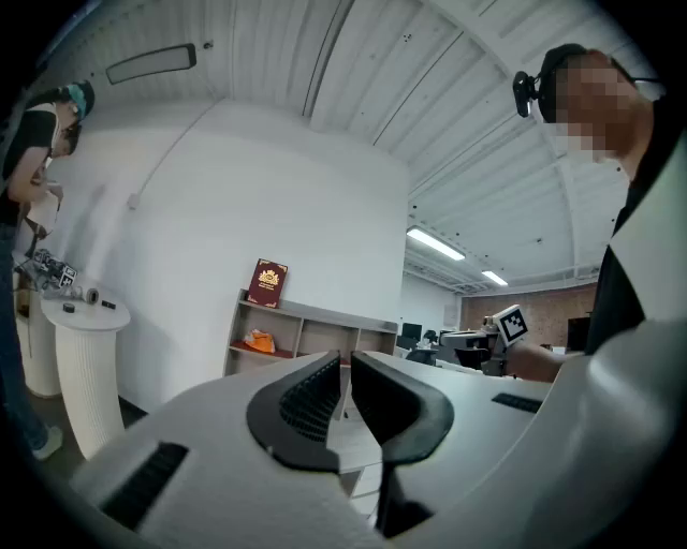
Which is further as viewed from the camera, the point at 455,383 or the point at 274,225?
the point at 274,225

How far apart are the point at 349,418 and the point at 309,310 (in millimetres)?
691

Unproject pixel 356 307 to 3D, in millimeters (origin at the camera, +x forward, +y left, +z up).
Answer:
(1001, -89, -222)

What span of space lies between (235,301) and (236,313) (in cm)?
13.4

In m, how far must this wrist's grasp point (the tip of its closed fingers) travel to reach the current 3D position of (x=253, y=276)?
0.796

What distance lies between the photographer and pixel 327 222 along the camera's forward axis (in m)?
1.030

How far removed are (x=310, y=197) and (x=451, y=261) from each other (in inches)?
139.11

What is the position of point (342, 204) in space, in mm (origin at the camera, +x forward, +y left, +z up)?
(1094, -2, 478)

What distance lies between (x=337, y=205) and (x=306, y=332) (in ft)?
2.791

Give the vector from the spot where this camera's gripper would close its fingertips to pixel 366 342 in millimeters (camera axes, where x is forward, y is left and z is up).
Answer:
(879, -145, -402)

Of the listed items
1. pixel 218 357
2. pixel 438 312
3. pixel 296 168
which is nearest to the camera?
pixel 218 357

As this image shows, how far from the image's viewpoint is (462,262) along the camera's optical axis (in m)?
3.197

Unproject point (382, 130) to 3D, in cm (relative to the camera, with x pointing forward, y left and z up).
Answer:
(119.4, -36.8, 131.0)

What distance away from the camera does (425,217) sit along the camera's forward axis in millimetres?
2253

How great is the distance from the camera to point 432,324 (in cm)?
426.9

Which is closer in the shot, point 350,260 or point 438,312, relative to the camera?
point 350,260

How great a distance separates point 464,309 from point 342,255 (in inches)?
216.79

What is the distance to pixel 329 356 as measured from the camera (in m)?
0.099

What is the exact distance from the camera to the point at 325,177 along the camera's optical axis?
1.085 meters

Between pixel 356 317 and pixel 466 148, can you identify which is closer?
pixel 356 317

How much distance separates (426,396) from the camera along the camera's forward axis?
0.051m

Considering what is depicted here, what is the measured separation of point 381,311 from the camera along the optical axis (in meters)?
1.061

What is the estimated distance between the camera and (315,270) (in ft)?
3.107

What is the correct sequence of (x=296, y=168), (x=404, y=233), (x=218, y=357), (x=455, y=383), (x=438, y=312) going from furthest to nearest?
(x=438, y=312) > (x=404, y=233) > (x=296, y=168) > (x=218, y=357) > (x=455, y=383)

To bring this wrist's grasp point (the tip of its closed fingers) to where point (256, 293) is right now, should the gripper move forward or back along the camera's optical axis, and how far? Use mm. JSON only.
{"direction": "forward", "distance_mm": 638}

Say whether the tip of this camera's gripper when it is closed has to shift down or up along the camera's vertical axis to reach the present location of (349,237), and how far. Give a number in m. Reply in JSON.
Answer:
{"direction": "up", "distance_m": 0.283}

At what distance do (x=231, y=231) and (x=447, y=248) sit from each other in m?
2.494
